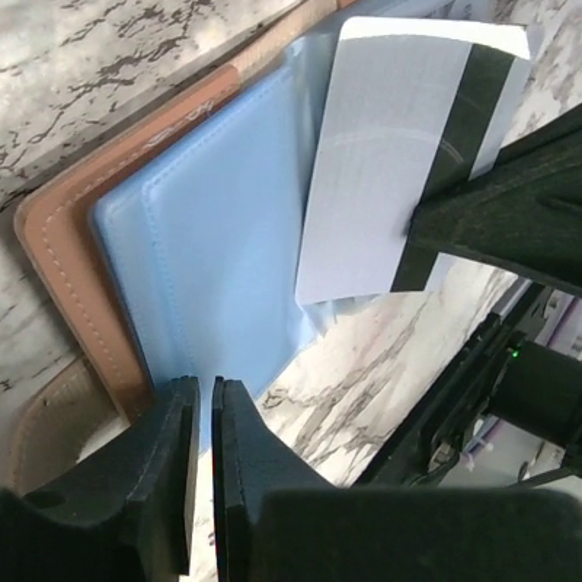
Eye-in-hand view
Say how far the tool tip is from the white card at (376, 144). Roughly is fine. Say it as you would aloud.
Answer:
Eight centimetres.
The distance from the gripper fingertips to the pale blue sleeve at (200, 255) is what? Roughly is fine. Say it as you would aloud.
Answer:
Four centimetres.
